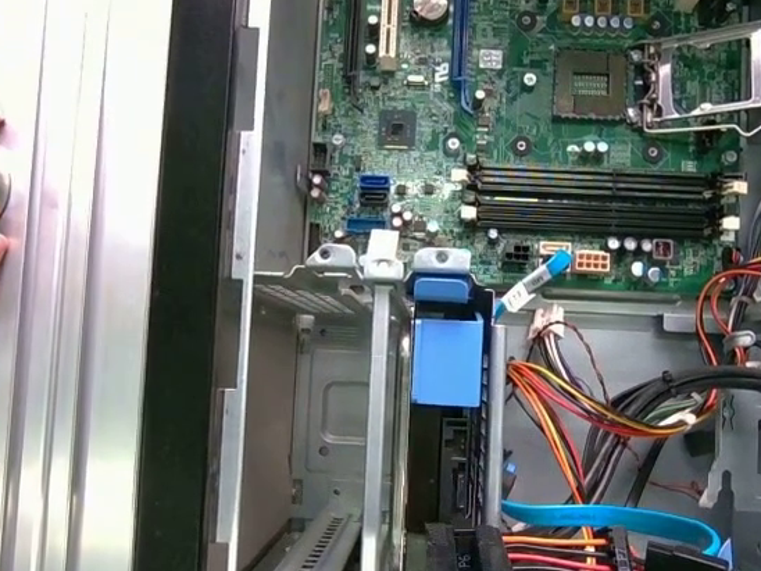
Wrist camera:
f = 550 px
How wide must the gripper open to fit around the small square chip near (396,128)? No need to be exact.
~2cm
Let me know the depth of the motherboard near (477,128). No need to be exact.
~32cm
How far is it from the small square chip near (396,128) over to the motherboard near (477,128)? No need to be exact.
~5cm
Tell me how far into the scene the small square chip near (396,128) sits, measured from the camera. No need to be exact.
~32cm
